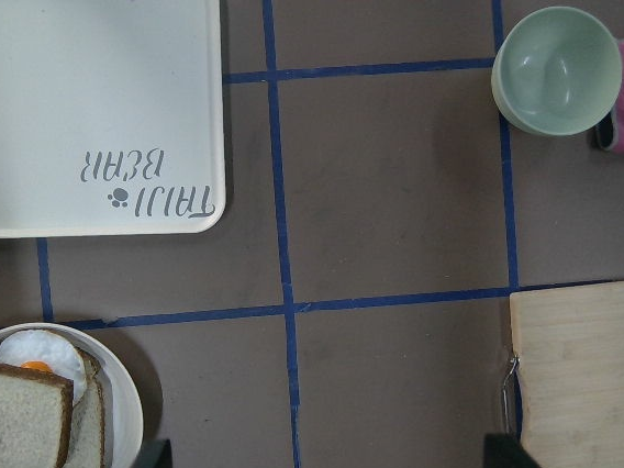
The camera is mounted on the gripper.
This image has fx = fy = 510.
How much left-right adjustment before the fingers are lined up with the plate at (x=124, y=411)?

left by 17.9 cm

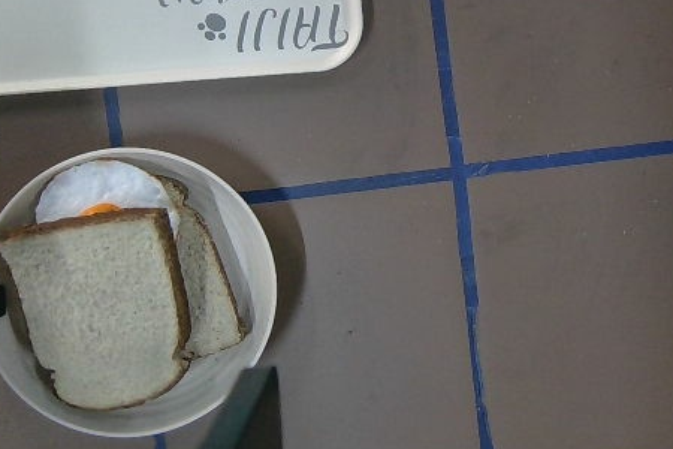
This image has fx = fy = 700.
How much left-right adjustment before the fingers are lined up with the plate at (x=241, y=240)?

left by 15.8 cm

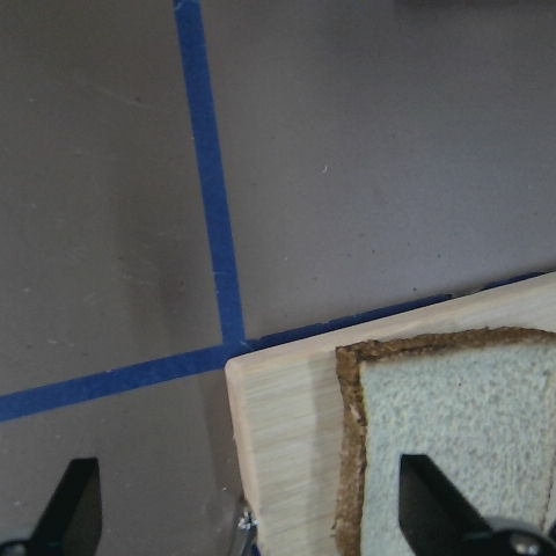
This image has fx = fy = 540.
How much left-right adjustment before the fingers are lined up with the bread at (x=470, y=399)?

right by 9.9 cm

